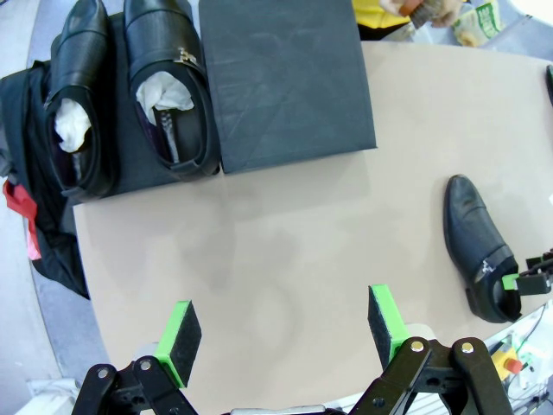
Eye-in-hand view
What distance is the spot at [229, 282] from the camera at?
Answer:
Close to 454 mm.
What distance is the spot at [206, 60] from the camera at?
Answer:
Close to 361 mm.
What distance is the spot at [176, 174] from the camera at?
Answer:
Close to 307 mm.
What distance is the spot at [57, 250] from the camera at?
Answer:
Close to 753 mm.
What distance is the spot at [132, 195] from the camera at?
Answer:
Close to 441 mm.
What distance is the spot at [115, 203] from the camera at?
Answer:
Close to 437 mm.
